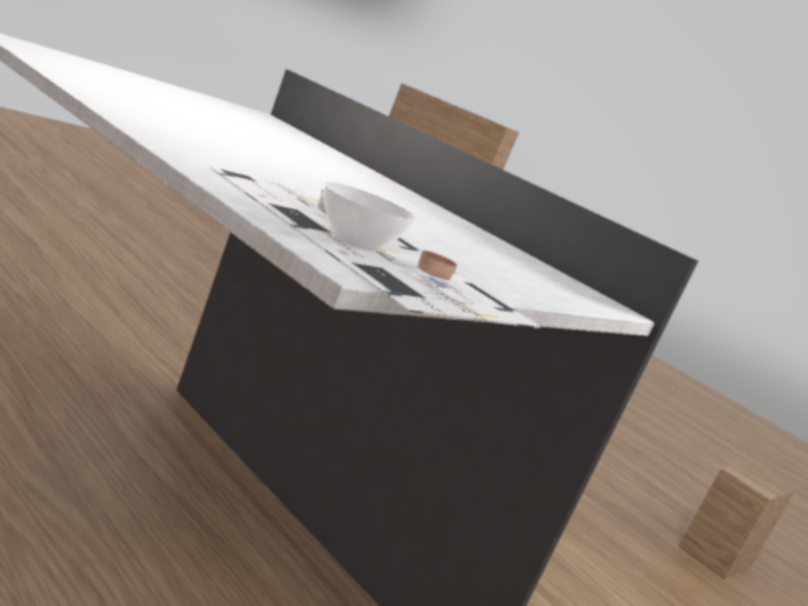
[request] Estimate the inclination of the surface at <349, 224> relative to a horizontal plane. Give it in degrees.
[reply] about 58 degrees
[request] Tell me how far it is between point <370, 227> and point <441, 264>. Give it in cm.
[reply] about 11.2 centimeters
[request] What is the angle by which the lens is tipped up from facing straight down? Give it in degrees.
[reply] about 76 degrees
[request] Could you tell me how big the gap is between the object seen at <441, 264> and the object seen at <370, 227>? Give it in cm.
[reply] about 3.5 centimeters
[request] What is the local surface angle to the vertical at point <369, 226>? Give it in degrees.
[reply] about 27 degrees
